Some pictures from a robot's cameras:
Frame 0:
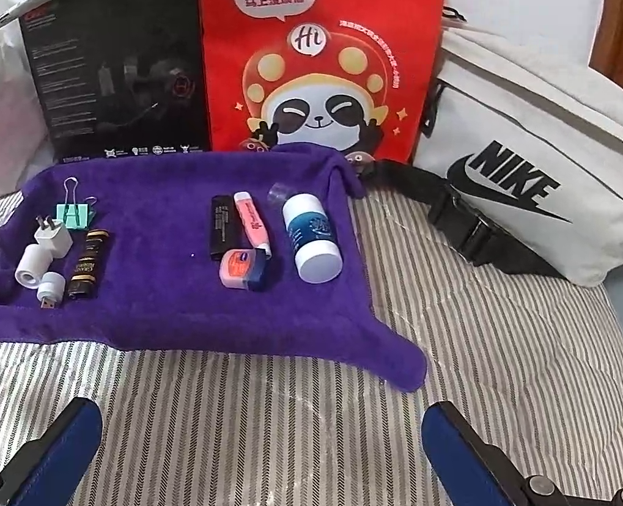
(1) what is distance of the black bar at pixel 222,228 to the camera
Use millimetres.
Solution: 323 millimeters
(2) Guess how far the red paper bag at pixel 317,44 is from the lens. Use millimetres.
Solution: 322 millimeters
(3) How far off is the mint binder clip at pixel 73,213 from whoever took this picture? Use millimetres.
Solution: 322 millimeters
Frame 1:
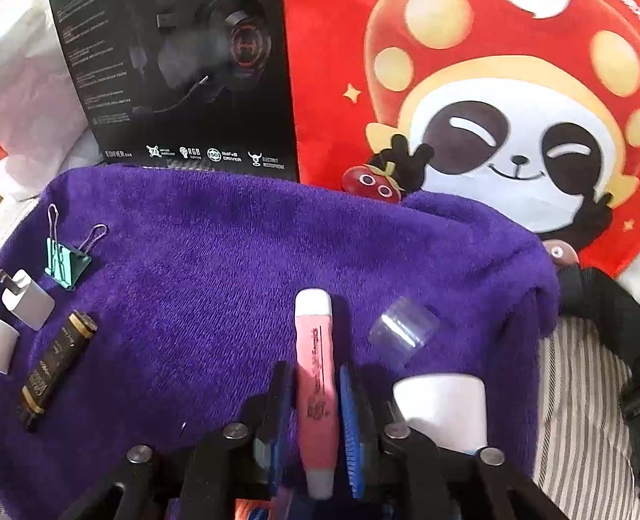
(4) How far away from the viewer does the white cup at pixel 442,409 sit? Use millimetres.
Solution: 84 millimeters
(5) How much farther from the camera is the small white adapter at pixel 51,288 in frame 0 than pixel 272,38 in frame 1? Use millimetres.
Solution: 119 millimeters
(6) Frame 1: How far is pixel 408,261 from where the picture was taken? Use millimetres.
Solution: 142 millimeters
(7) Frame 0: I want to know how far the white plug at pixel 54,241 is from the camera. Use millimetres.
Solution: 284 millimeters
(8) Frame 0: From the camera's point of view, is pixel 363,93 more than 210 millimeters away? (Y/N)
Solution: Y
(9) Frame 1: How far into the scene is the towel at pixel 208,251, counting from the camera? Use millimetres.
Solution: 166 millimeters
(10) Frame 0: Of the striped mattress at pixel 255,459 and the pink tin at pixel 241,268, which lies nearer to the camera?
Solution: the striped mattress
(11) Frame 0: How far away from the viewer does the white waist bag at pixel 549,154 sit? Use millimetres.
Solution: 301 millimeters
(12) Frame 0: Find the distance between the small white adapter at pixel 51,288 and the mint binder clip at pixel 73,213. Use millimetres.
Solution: 103 millimeters
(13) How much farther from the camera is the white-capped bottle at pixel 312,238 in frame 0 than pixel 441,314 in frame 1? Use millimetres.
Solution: 152 millimeters
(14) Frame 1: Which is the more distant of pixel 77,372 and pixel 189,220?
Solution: pixel 189,220
